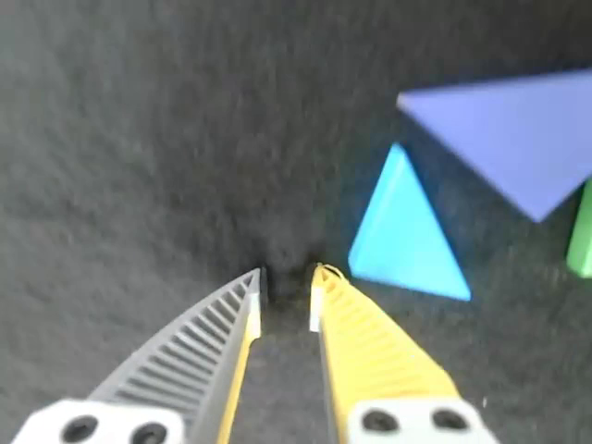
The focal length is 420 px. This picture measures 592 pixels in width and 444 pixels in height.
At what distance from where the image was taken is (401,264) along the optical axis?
12.5 cm

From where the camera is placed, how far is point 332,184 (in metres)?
0.12

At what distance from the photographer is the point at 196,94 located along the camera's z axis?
0.352ft

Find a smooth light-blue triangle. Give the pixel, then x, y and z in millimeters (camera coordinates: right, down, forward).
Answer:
[402,232], at (33, 5, 120)

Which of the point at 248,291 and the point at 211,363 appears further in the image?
the point at 248,291

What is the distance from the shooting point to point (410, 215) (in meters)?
0.12

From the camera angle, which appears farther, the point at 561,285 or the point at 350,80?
the point at 561,285

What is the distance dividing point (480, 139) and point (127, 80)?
9.0 cm

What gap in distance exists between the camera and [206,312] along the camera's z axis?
0.11 m

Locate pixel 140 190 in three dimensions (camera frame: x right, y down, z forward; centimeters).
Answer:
(-4.1, -0.7, 11.9)

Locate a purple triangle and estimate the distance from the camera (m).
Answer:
[517, 138], 0.106 m

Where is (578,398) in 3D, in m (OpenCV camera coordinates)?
(0.109, 0.067, 0.155)

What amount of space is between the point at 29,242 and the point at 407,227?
0.361 feet

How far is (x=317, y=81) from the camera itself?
0.348 feet

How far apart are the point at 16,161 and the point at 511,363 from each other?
0.17m

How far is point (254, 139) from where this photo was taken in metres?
0.11

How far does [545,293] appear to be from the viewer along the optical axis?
5.31 inches

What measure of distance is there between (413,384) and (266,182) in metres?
0.06

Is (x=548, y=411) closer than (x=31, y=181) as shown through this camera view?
No
